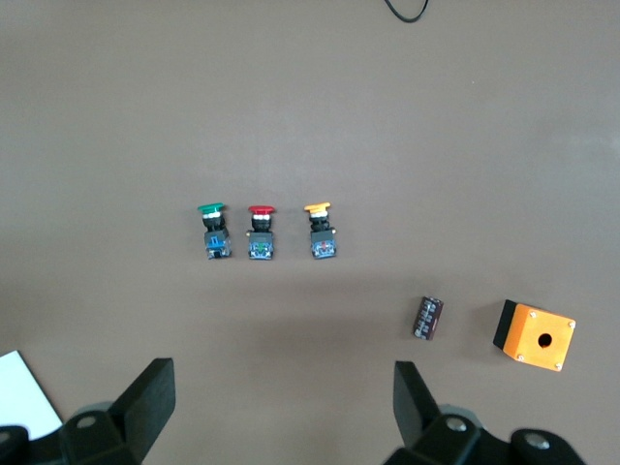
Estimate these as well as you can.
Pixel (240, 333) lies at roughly 0.589 m from the camera.
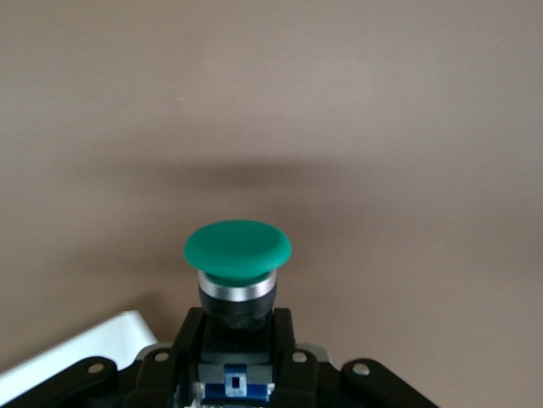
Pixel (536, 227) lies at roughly 0.364 m from the camera.
